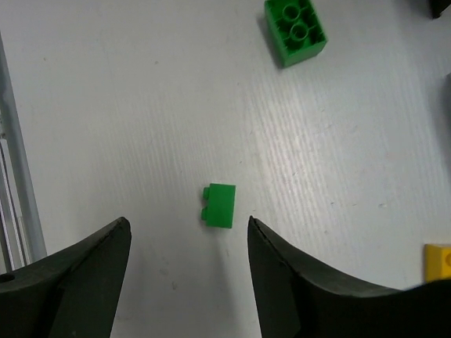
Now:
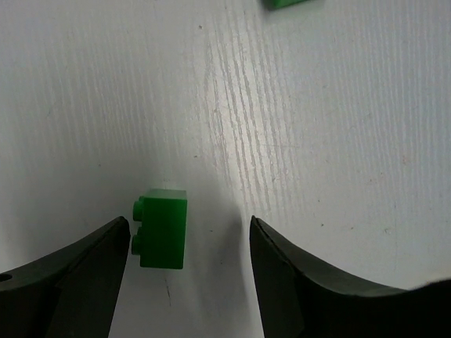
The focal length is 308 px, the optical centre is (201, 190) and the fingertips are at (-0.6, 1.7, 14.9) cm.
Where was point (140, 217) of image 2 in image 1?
[207, 198]
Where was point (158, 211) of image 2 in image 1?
[216, 195]
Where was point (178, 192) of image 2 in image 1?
[230, 185]
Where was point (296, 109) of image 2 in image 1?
[305, 126]
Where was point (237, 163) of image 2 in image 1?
[268, 164]
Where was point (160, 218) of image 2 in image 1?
[217, 199]
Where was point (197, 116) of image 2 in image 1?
[240, 136]
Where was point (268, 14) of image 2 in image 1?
[281, 71]
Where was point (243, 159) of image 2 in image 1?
[272, 161]
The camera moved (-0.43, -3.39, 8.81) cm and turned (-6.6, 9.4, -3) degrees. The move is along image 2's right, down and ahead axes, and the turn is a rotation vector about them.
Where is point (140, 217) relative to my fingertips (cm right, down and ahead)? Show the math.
In image 1: (207, 198)
Lens distortion: small
Without the rotation = (207, 198) rotated by (6.6, -9.4, 3) degrees = (157, 161)
Disparity in y = 161 - 217 = -56 px
Pixels from centre = 161 - 190 = -29 px
Depth = (focal length · move down - pixels from centre · move ahead) / disparity = (308 · (-3.39) - (-29) · 8.81) / (-56) = (-1044.12 - (-255.49)) / (-56) = -788.63 / (-56) = 14.1 cm
Right of the camera = (x - centre x) · depth / focal length = (140 - 201) · 14.1 / 308 = -2.8 cm
Down from the camera = (y - centre y) · depth / focal length = (217 - 190) · 14.1 / 308 = 1.2 cm
Offset = (right, down, depth) - fingertips = (-2.8, 1.2, 14.1) - (-0.6, 1.7, 14.9) = (-2.2, -0.5, -0.8) cm
Between the fingers? maybe
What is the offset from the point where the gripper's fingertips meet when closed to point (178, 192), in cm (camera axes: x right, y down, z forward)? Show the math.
In image 1: (230, 185)
Lens distortion: small
Without the rotation = (230, 185) rotated by (6.6, -9.4, 3) degrees = (181, 149)
Disparity in y = 149 - 192 = -43 px
Pixels from centre = 149 - 190 = -41 px
Depth = (focal length · move down - pixels from centre · move ahead) / disparity = (308 · (-3.39) - (-41) · 8.81) / (-43) = (-1044.12 - (-361.21)) / (-43) = -682.91 / (-43) = 15.9 cm
Right of the camera = (x - centre x) · depth / focal length = (178 - 201) · 15.9 / 308 = -1.2 cm
Down from the camera = (y - centre y) · depth / focal length = (192 - 190) · 15.9 / 308 = 0.1 cm
Offset = (right, down, depth) - fingertips = (-1.2, 0.1, 15.9) - (-0.6, 1.7, 14.9) = (-0.6, -1.6, 1.0) cm
Between the fingers? no
